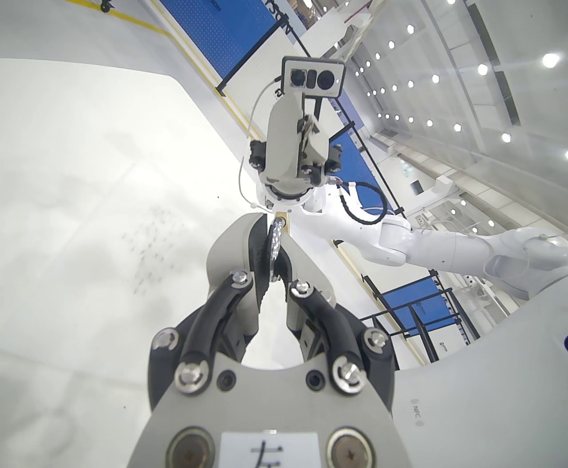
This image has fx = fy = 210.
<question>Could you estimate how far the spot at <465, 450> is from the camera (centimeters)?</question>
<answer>24.6</answer>
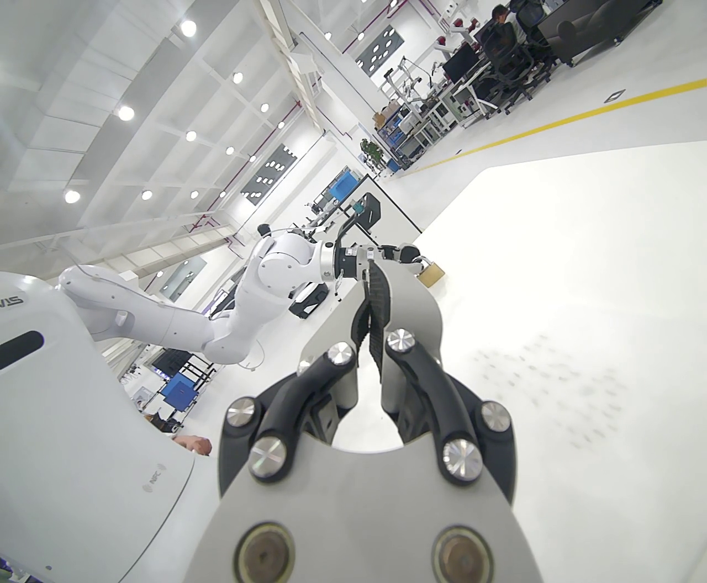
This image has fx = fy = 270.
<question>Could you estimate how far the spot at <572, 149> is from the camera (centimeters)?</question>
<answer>183.7</answer>
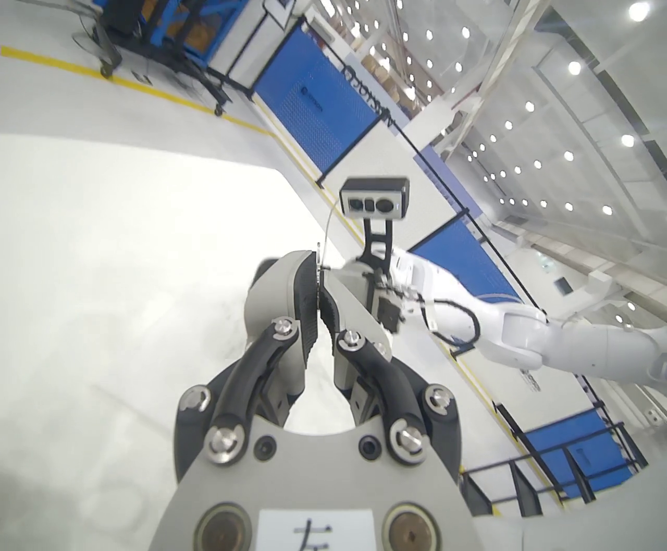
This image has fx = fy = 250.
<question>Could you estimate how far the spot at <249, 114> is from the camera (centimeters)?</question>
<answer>294.8</answer>
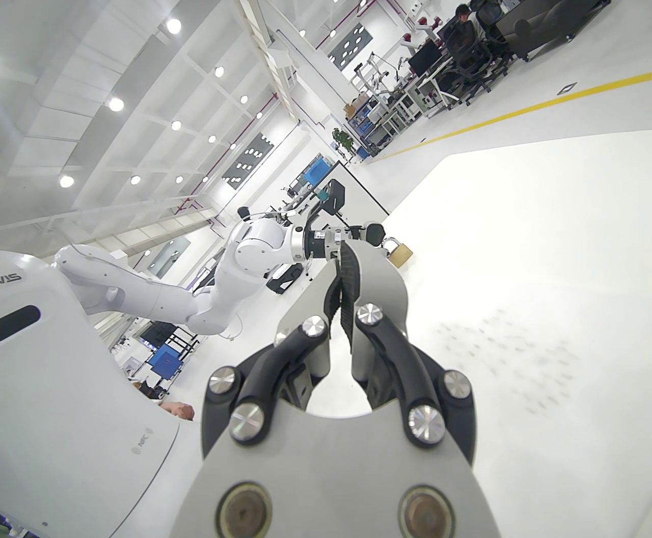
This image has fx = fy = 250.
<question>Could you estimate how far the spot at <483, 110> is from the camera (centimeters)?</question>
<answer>306.9</answer>
